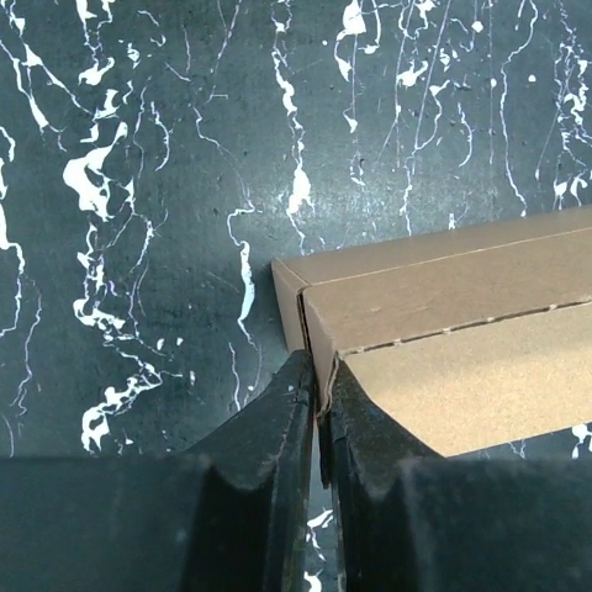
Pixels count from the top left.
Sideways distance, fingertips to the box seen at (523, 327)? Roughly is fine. Roughly 6 centimetres to the right for the box seen at (523, 327).
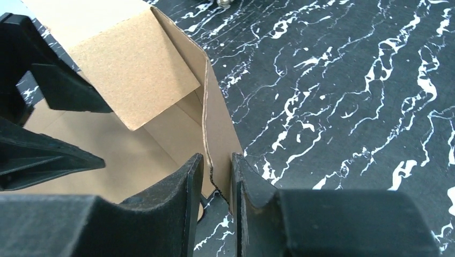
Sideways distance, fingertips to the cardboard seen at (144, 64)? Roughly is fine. Roughly 4 centimetres to the left for the cardboard seen at (144, 64).
